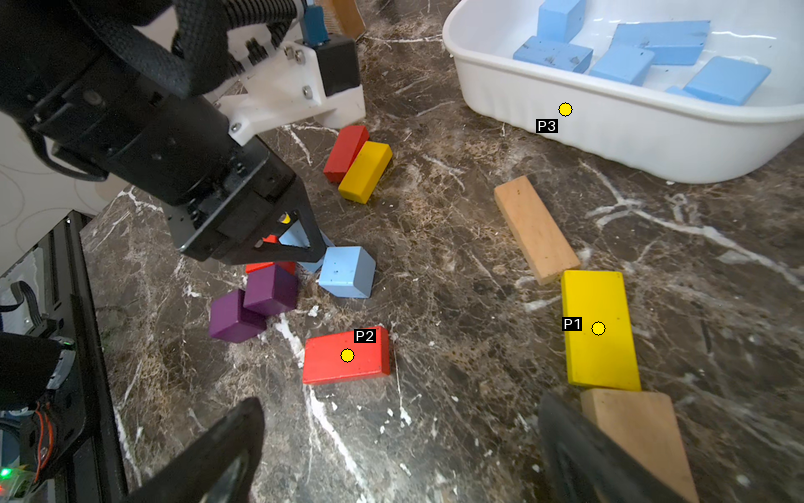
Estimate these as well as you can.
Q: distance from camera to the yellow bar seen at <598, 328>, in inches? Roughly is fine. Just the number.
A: 6
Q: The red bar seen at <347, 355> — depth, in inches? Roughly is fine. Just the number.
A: 8
